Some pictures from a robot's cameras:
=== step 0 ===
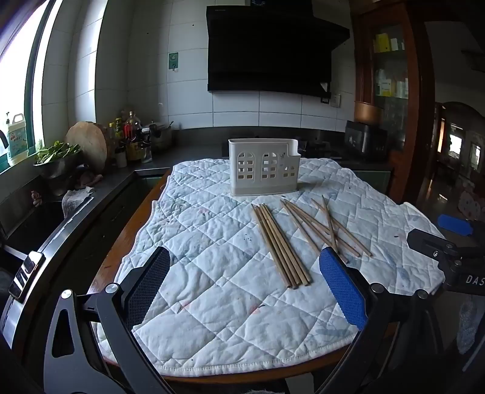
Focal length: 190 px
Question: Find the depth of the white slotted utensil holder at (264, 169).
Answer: 48.1 cm

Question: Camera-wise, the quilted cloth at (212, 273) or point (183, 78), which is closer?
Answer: the quilted cloth at (212, 273)

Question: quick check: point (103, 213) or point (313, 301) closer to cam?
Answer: point (313, 301)

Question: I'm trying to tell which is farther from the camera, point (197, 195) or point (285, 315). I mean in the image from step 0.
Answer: point (197, 195)

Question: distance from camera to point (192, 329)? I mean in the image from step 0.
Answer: 17.9 cm

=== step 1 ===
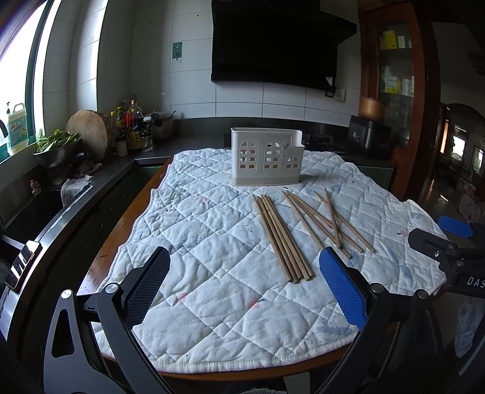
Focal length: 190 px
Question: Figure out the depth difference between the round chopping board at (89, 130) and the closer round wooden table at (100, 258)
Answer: 37.4 cm

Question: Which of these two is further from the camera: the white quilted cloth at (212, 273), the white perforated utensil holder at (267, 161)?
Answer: the white perforated utensil holder

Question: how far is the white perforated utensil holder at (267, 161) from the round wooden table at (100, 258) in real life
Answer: 43.5 cm

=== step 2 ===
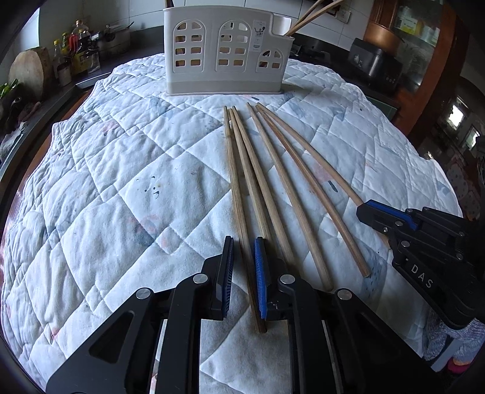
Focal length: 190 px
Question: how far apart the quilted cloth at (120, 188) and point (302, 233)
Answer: 15.7 cm

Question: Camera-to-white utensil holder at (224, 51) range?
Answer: 20.2 cm

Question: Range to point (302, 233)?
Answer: 13.6 cm

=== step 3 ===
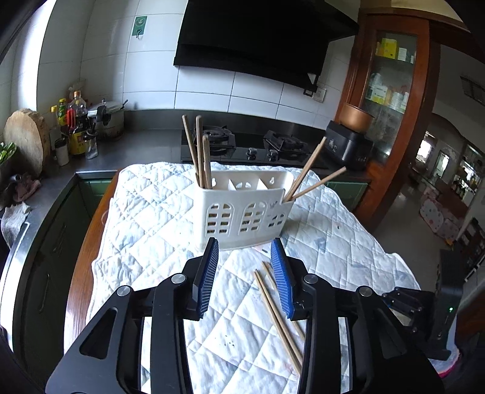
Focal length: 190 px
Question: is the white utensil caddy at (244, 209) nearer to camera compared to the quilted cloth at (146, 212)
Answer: yes

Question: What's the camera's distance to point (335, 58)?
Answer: 97.2 cm

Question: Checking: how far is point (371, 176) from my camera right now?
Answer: 102.8 cm

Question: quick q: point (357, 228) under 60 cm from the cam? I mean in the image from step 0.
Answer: yes

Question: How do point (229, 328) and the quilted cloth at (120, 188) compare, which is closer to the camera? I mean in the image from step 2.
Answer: point (229, 328)

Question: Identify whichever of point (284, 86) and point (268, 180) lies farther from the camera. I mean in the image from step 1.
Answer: point (284, 86)

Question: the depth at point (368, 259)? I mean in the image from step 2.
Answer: 12.7 cm

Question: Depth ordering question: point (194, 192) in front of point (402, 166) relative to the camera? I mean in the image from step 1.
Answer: yes

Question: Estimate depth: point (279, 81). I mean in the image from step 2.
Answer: 26.6 cm

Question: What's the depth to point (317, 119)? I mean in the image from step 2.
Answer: 25.1 cm

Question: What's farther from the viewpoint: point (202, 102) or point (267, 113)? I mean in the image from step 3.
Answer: point (267, 113)

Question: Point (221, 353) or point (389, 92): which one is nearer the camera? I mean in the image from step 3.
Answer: point (221, 353)

